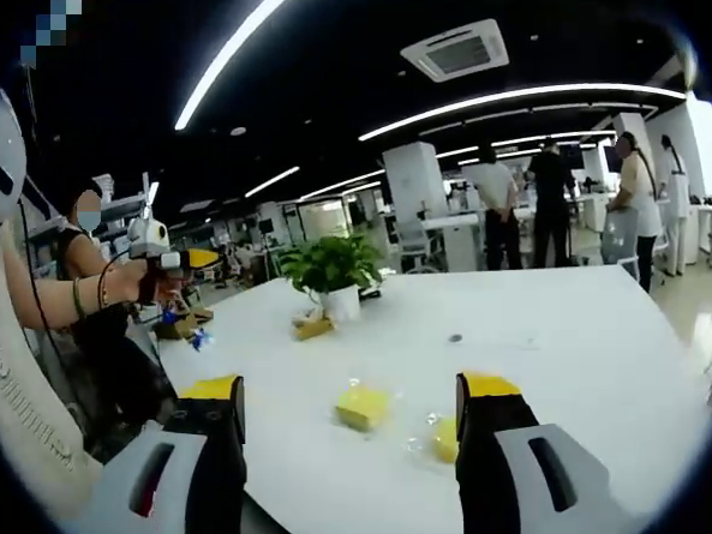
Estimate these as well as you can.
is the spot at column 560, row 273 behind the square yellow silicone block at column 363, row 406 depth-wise Yes
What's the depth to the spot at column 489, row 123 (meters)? 4.495 meters, roughly.
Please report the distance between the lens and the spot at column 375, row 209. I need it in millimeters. Depth: 6061 millimeters.
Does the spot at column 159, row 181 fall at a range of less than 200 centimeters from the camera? No
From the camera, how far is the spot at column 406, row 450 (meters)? It's 0.336 meters away.
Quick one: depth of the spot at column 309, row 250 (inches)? The spot at column 309, row 250 sits about 35.4 inches away.
